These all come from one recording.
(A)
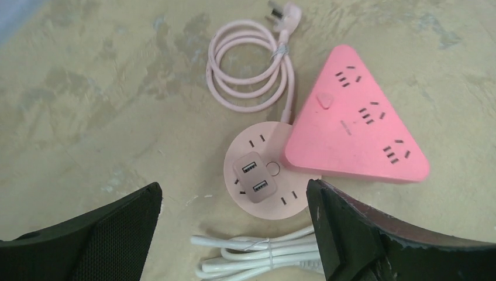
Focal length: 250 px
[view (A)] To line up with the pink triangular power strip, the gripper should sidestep right.
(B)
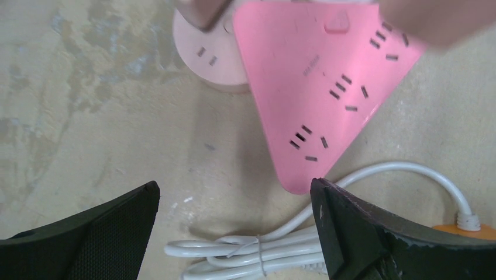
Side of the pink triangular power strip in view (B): right.
